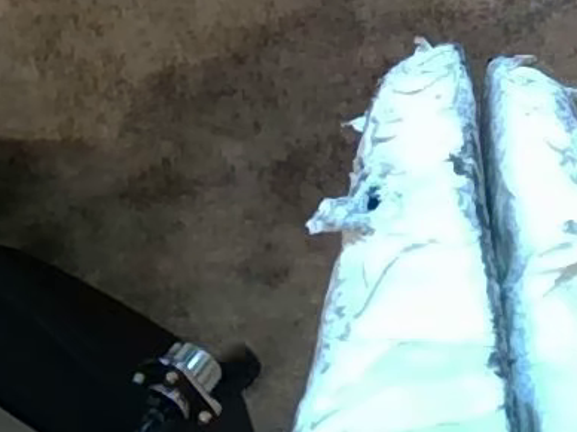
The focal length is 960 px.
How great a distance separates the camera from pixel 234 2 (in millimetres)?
559

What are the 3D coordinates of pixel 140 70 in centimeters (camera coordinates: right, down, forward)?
(-8.6, -8.7, 58.0)

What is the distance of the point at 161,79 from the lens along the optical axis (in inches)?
22.81

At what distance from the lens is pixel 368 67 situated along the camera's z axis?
56.1 cm

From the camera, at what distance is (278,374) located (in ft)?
2.079

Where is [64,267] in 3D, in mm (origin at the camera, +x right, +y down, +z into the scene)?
(-138, 32, 627)

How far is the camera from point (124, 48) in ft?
1.892

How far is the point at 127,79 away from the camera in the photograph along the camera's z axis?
582 mm

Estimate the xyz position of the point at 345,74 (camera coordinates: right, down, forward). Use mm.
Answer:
(35, -83, 564)

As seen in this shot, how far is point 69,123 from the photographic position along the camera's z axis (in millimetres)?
596

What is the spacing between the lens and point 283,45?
1.845 ft

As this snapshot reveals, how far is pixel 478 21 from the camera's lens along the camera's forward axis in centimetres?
54.3
